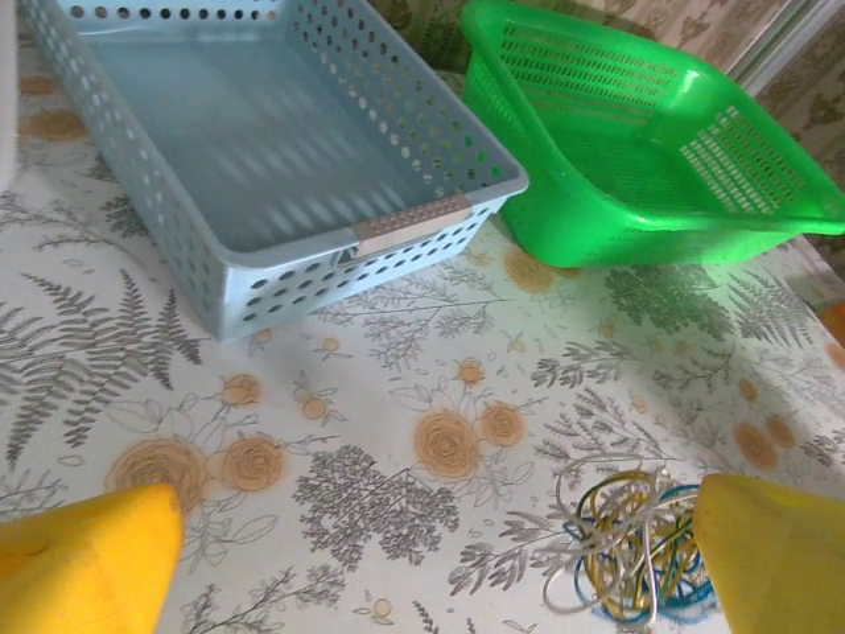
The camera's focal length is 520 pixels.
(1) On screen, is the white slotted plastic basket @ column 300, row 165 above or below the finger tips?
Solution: The white slotted plastic basket @ column 300, row 165 appears above the finger tips in the 2D image.
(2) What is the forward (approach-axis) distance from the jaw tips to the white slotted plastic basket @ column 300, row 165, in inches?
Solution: 12.4 in or so.
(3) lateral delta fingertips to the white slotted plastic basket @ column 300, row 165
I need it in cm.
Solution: Estimate: 9.5 cm to the left.
